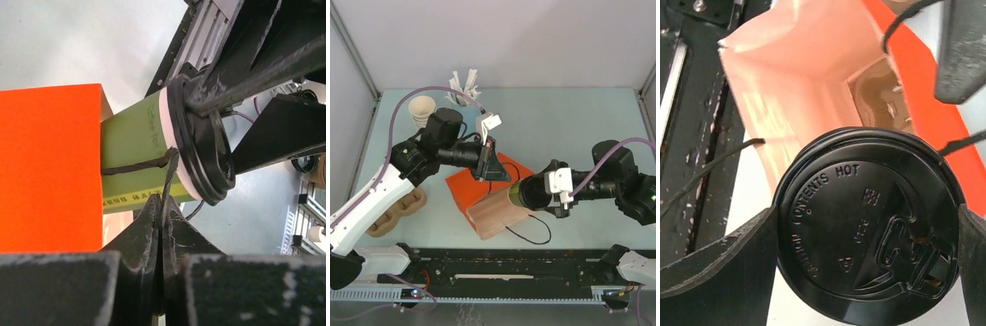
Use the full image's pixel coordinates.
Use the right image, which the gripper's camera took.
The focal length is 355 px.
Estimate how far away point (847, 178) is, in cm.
14.2
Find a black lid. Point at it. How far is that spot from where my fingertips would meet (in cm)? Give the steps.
Where the fingertips would meet: pixel (868, 216), depth ~ 14.9 cm
Black lid: pixel (866, 226), depth ~ 14.4 cm
Forward = object depth - fingertip depth = 14.4 - 14.9 = -0.5 cm
Right of the fingertips ~ -0.1 cm
Down from the fingertips ~ 0.3 cm
Total distance = sqrt(forward**2 + right**2 + down**2) = sqrt((-0.5)**2 + (-0.1)**2 + 0.3**2) = 0.6 cm
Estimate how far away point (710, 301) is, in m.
0.080
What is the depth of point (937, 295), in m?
0.150
